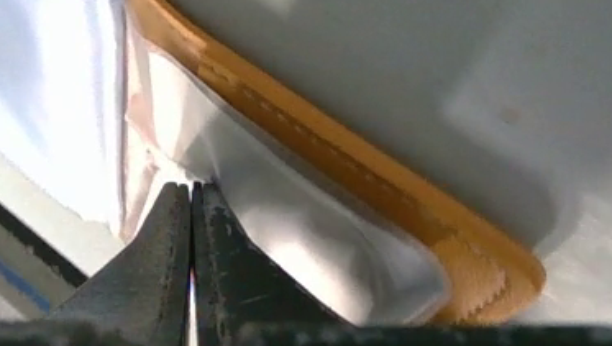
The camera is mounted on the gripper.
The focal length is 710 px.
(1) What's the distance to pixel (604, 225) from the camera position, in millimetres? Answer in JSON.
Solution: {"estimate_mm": 95}
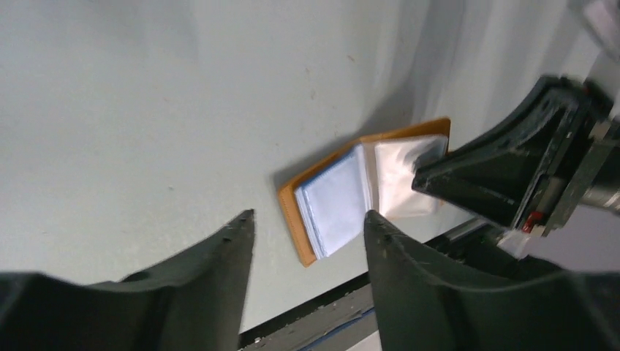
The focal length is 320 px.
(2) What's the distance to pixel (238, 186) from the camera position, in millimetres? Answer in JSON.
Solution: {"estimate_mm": 217}
